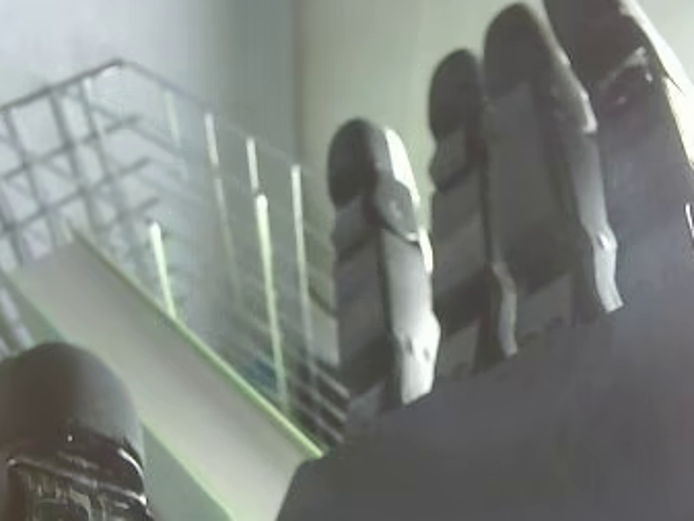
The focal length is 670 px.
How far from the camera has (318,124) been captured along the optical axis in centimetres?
45.9

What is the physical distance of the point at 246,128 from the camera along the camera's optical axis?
42.6cm

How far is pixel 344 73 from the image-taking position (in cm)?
42.8

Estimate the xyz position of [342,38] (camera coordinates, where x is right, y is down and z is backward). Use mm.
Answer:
(-2, -137, -416)

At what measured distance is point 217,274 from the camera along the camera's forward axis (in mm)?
477

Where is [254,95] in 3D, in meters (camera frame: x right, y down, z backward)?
(-0.055, -0.101, -0.421)

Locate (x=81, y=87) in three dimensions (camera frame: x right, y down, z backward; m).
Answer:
(-0.124, -0.083, -0.340)

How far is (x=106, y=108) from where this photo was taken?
0.355 metres

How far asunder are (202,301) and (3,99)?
0.201 meters

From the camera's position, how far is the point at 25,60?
31.5 centimetres

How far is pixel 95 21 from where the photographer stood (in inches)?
12.90

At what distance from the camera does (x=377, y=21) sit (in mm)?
398

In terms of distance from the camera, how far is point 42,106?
33.1 centimetres
